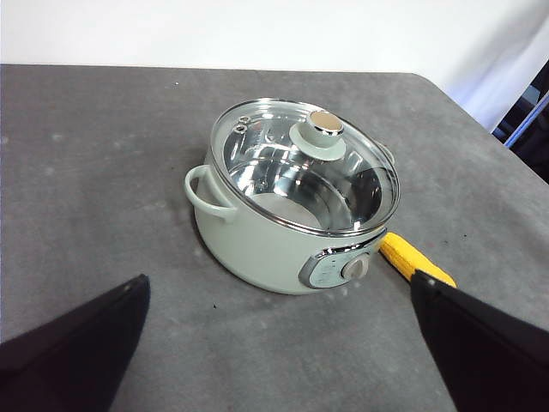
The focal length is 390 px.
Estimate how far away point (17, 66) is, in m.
0.65
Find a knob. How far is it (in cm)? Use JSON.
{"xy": [355, 269], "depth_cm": 44.0}
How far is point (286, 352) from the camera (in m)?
0.44
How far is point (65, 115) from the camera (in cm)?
60.4
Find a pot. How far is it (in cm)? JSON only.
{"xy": [294, 199], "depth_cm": 59.8}
